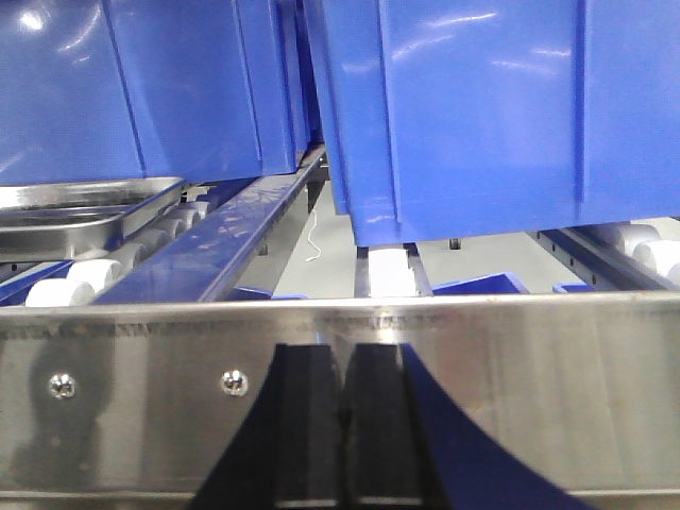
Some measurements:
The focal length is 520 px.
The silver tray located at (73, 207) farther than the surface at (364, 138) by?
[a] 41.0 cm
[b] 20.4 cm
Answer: b
